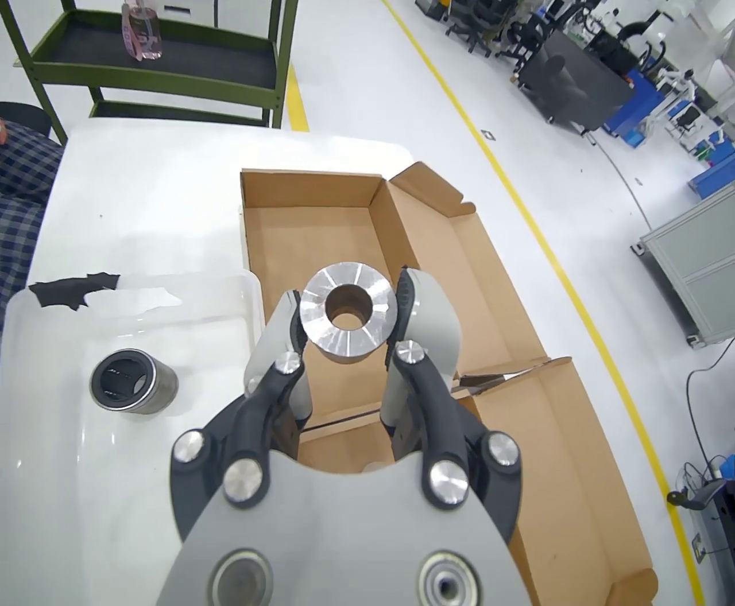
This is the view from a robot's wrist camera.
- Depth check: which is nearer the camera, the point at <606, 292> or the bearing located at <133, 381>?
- The bearing located at <133, 381>.
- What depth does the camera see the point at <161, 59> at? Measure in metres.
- About 0.757 meters.
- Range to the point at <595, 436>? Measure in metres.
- About 0.375 meters.
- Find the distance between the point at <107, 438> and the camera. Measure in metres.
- About 0.249 meters.
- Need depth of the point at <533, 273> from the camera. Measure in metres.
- About 1.394 meters.
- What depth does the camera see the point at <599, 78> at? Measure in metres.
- About 2.034 meters.
